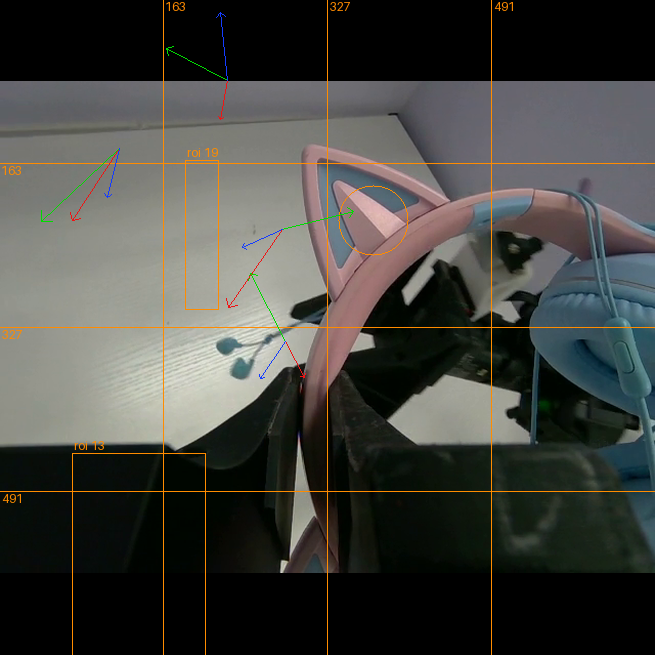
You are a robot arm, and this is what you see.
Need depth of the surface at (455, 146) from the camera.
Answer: 793 millimetres
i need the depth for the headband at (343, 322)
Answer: 131 millimetres
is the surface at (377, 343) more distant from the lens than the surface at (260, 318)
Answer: no
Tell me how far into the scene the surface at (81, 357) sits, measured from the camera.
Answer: 420 millimetres
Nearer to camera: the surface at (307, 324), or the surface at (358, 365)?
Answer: the surface at (358, 365)
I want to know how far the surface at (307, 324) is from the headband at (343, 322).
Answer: 435 millimetres
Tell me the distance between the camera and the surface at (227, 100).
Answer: 612 millimetres
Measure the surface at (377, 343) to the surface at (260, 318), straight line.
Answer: 226 millimetres
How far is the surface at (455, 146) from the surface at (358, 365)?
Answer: 687 millimetres
